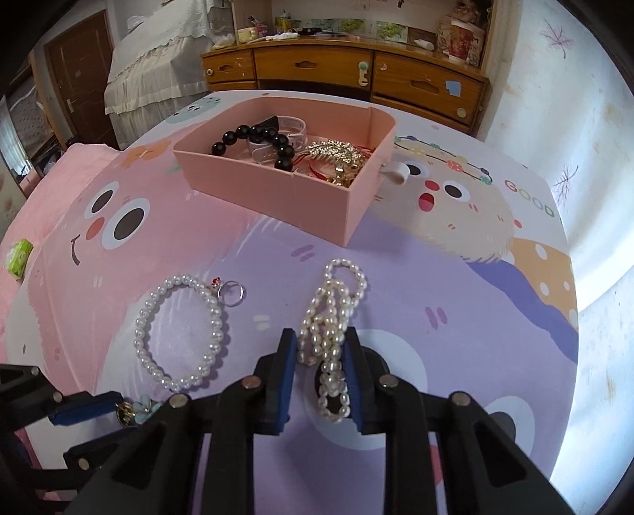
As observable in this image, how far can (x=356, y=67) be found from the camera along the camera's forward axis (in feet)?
1.83

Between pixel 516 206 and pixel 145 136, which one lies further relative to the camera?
pixel 145 136

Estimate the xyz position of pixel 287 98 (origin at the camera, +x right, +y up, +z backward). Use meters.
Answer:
(-0.034, 0.187, -0.210)

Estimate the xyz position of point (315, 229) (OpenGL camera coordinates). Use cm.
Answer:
(-0.2, 2.9, -16.1)

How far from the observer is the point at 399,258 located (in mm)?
156

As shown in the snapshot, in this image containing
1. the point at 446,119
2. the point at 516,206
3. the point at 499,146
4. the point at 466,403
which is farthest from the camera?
the point at 446,119

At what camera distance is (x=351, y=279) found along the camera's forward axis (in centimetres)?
14.9

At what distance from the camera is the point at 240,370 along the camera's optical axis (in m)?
0.12

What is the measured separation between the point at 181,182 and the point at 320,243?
0.17 meters

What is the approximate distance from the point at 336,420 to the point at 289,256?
0.10 meters

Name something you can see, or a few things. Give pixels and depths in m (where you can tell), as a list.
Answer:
- small green packet [18,255]
- small-pearl strand [331,317]
- pink box [277,190]: 0.148 m
- round pearl bracelet [180,329]
- covered bed [158,59]

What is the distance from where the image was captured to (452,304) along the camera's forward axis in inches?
5.44

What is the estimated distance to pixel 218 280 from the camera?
14.8 cm

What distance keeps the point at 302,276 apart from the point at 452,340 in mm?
102

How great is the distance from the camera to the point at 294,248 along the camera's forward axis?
0.532ft

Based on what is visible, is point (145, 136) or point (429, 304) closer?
point (429, 304)

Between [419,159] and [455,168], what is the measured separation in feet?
0.14

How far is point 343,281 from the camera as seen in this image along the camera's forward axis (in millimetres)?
148
